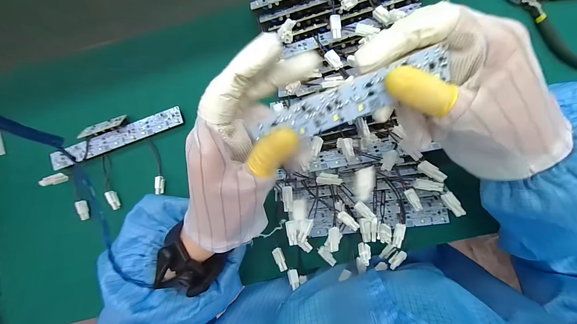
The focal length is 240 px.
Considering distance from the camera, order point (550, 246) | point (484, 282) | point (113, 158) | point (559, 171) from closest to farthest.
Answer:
point (559, 171)
point (550, 246)
point (484, 282)
point (113, 158)

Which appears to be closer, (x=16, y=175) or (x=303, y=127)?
(x=303, y=127)

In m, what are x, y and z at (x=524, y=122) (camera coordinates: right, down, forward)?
(0.133, -0.022, 0.137)

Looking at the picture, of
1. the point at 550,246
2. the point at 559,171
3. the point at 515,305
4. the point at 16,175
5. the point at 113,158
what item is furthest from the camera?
the point at 16,175

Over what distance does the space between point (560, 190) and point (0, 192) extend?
652 millimetres

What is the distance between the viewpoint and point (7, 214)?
1.245ft

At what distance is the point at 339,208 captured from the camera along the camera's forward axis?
27.7cm

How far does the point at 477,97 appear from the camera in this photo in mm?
133

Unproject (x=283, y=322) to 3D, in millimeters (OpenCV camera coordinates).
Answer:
(-5, 156, 235)

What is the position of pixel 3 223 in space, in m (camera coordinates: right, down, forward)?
(-0.440, 0.095, 0.375)

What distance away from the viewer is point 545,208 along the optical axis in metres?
0.164

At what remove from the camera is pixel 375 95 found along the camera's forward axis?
0.502 feet

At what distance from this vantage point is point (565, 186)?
0.153 m

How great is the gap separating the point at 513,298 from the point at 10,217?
69.0 centimetres

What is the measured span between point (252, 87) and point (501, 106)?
0.141 metres

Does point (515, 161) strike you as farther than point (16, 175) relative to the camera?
No

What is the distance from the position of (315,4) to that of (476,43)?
0.693 ft

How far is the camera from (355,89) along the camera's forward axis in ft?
0.494

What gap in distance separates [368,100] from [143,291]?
0.231 m

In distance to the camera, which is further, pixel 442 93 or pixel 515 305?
pixel 515 305

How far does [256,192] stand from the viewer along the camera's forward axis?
0.521ft

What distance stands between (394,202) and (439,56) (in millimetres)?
198

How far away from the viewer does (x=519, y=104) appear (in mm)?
134
